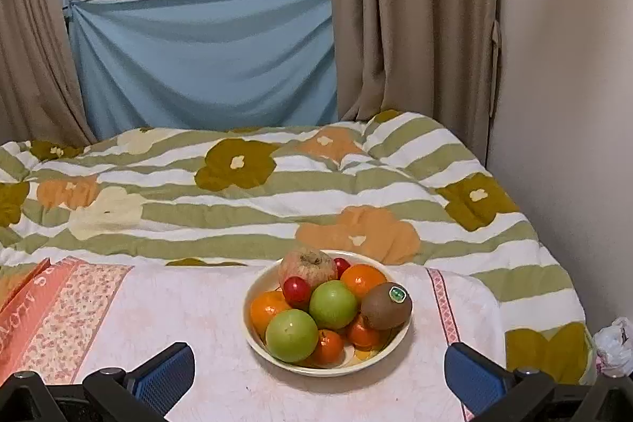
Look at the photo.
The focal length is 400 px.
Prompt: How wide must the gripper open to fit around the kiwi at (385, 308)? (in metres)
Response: 0.055m

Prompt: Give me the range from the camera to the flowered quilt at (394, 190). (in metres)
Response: 0.998m

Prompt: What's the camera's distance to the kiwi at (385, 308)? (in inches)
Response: 15.9in

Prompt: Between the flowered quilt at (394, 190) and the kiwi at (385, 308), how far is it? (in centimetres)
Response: 64.7cm

